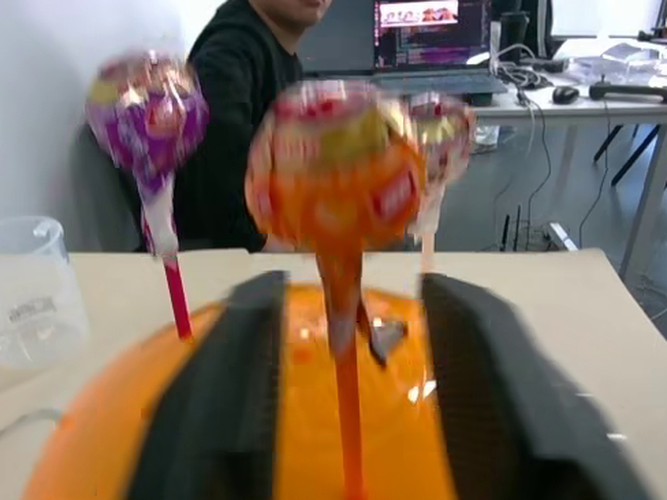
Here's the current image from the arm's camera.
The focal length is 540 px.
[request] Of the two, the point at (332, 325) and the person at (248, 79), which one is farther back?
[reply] I'd go with the person at (248, 79).
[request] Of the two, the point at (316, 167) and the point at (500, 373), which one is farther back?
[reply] I'd go with the point at (316, 167).
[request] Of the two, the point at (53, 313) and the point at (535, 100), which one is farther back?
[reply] I'd go with the point at (535, 100).
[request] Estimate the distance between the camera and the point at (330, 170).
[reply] Approximately 3.7 inches.
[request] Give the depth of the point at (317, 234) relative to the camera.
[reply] Somewhere near 3.9 inches.
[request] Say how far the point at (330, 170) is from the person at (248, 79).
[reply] About 33.3 inches.
